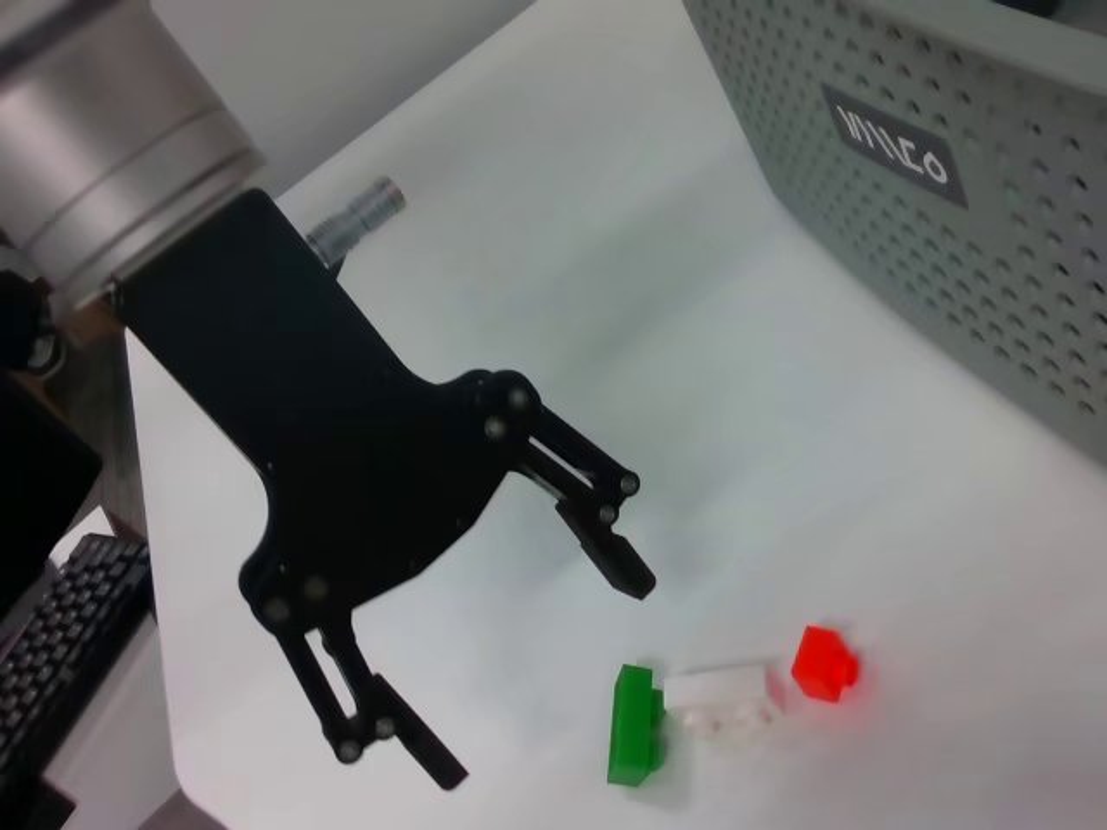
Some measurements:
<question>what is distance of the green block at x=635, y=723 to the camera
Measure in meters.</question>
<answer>0.308 m, roughly.</answer>
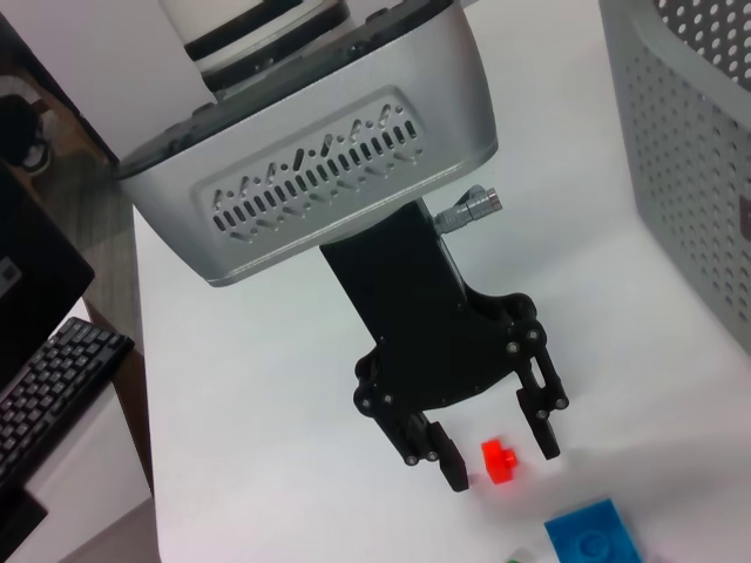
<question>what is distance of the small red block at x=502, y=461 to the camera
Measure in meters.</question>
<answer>0.341 m, roughly.</answer>
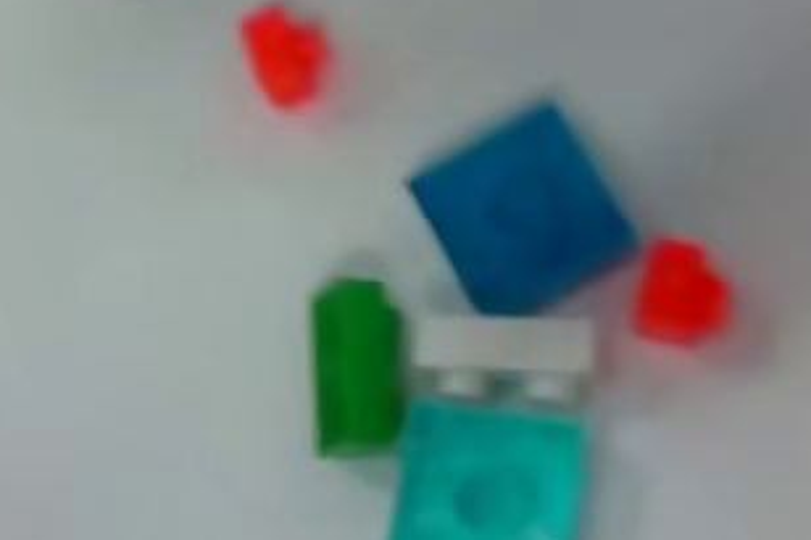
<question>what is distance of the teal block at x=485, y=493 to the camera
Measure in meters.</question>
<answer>0.283 m, roughly.</answer>
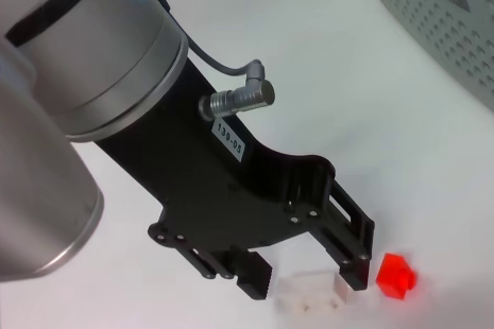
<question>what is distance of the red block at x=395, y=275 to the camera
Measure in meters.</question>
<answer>0.301 m, roughly.</answer>
